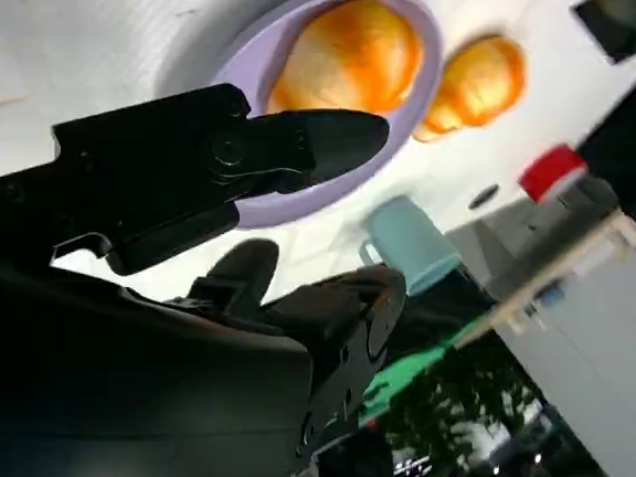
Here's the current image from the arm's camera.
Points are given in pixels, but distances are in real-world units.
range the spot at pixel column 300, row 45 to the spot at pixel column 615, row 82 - 54.4 centimetres
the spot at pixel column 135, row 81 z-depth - 21.6 centimetres
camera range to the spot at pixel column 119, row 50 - 20.0 centimetres
